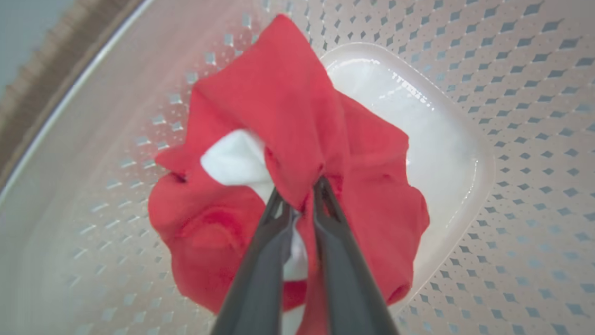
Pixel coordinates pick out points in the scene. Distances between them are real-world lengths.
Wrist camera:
point-to-point distance the spot at pixel 496,305–the spot at pixel 425,81 - 16 cm.
closest between the spot at pixel 101,289 and the spot at pixel 425,81 - The spot at pixel 101,289.
the spot at pixel 567,262 camera range - 12 cm.
the spot at pixel 53,249 depth value - 12 cm.
